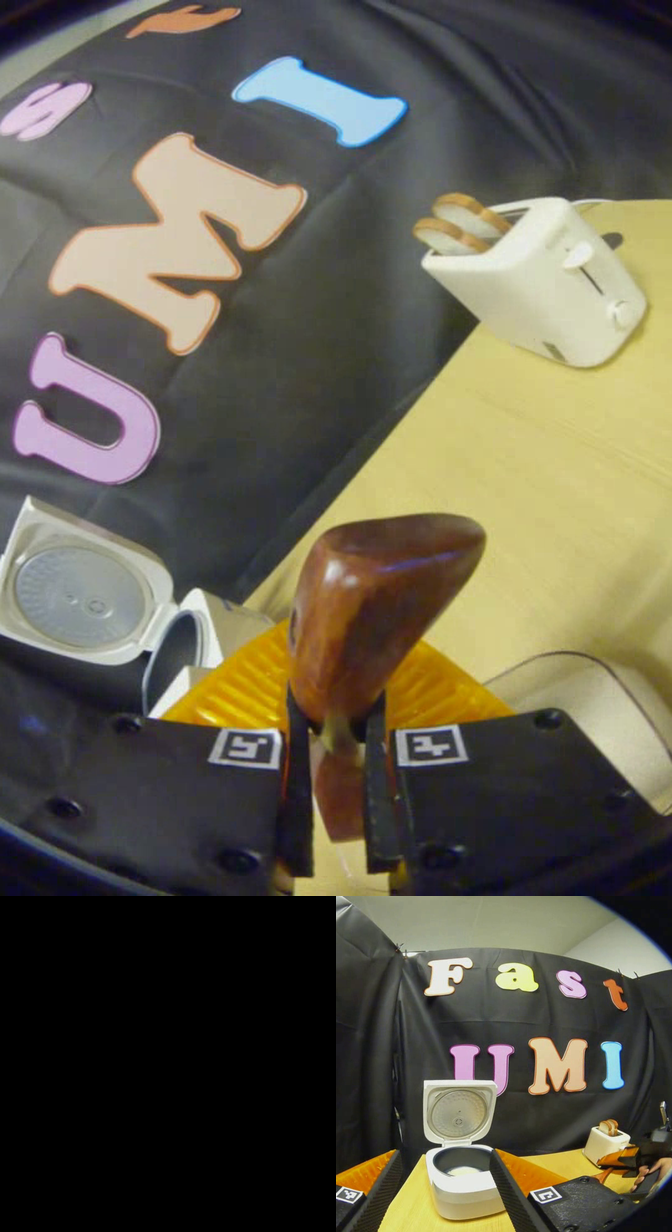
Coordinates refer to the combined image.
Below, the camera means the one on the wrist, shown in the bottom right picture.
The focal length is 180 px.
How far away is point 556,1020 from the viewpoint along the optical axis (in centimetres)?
94.2

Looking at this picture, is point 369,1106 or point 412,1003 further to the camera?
point 412,1003

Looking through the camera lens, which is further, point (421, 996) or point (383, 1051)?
point (421, 996)

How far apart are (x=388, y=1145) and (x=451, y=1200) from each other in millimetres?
519

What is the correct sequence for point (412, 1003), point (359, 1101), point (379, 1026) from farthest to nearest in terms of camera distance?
point (412, 1003)
point (379, 1026)
point (359, 1101)

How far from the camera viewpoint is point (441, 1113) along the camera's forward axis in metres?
0.494

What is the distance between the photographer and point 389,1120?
627 millimetres

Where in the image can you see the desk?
[425, 1231]

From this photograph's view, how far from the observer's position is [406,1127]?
0.753 metres

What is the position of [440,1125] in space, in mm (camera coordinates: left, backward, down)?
(194, -500, 223)

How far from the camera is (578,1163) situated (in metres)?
0.677

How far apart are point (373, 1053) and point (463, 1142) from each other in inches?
22.28

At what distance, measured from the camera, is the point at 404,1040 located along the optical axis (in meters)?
0.783

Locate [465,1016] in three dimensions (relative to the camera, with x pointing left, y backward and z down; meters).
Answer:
(0.193, -0.878, -0.284)

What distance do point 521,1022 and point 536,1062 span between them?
246 millimetres

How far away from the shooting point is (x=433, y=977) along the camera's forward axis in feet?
2.889

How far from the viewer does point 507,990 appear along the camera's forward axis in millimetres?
921

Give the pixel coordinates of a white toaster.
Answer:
[605,1142]

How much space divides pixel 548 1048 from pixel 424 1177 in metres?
0.868
